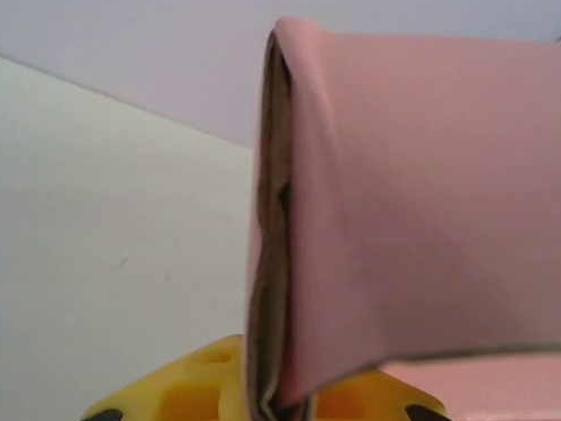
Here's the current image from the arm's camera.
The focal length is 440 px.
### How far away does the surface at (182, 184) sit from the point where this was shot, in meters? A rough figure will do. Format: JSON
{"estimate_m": 0.47}

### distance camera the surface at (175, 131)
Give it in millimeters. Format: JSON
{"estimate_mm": 529}

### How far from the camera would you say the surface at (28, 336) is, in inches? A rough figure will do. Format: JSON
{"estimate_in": 10}

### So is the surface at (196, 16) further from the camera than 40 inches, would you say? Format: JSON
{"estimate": false}

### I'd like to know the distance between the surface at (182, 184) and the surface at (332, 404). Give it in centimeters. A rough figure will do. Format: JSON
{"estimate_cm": 42}

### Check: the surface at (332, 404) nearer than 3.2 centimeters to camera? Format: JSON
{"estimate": false}

